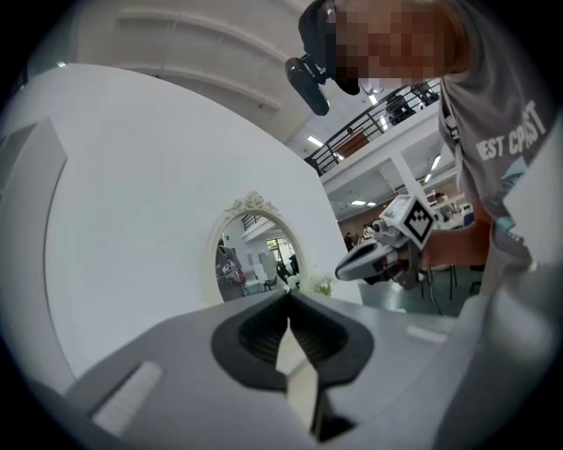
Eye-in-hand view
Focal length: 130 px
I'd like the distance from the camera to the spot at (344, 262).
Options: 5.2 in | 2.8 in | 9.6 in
9.6 in
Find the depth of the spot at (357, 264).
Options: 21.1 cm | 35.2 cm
21.1 cm
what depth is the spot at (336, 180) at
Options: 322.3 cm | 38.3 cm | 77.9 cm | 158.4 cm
322.3 cm
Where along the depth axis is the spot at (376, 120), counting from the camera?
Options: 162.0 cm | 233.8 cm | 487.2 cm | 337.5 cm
233.8 cm
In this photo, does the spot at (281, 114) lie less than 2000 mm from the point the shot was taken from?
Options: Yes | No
No
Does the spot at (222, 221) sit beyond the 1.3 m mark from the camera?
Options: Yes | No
No
